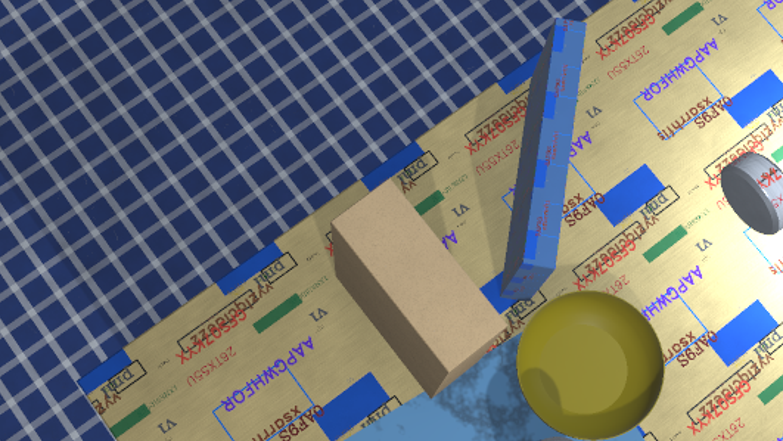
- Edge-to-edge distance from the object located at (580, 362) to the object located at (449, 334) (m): 0.033
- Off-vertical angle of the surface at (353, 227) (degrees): 90
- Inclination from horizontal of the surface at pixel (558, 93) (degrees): 0
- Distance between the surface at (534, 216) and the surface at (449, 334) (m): 0.158
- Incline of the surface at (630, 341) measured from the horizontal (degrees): 37
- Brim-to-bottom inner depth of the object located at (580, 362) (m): 0.041
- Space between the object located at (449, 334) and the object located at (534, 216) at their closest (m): 0.058
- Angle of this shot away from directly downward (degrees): 14
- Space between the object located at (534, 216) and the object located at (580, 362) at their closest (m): 0.014
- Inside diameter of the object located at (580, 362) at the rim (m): 0.144
